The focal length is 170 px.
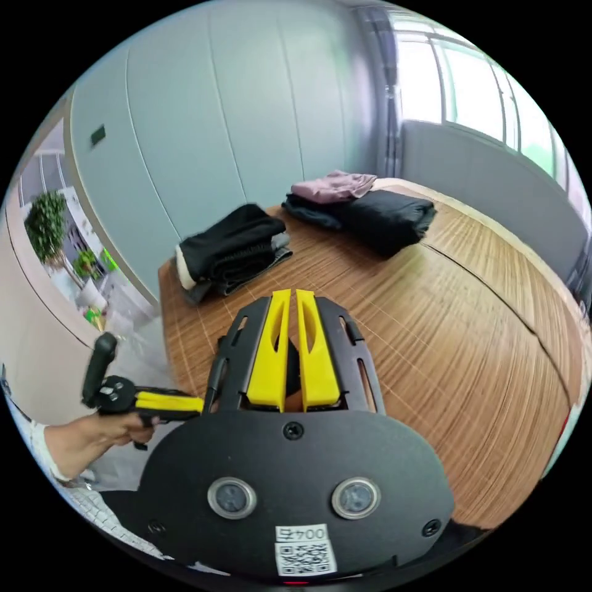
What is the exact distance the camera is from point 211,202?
1.147 m

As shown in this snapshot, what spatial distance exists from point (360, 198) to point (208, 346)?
70.2 cm

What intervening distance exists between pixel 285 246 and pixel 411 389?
56.0 cm

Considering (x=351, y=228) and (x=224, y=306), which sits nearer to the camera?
(x=224, y=306)

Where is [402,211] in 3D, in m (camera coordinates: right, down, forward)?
(0.326, -0.273, 0.428)

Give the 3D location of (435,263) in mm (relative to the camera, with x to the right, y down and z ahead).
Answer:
(471, -126, 461)

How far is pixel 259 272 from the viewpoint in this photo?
49.8 centimetres

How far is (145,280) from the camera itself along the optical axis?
1.155 metres

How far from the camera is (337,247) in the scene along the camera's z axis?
56.1 cm

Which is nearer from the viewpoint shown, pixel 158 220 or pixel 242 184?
pixel 158 220

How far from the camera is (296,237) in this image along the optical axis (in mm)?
631

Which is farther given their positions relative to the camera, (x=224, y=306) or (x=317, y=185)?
(x=317, y=185)

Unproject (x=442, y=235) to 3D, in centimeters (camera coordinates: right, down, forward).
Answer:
(64.5, -28.9, 56.3)

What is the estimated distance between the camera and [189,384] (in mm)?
316

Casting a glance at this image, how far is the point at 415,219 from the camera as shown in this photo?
39.9cm

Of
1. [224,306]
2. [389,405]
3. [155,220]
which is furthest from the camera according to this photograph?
[155,220]

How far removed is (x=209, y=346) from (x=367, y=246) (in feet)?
1.864

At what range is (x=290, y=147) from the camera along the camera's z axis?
117.9 cm

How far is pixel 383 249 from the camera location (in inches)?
19.22

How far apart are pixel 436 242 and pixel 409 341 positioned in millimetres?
501

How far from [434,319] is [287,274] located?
0.422 metres

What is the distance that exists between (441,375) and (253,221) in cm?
66.0

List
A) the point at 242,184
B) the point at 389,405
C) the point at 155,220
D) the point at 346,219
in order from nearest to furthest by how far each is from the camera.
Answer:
the point at 389,405
the point at 346,219
the point at 155,220
the point at 242,184
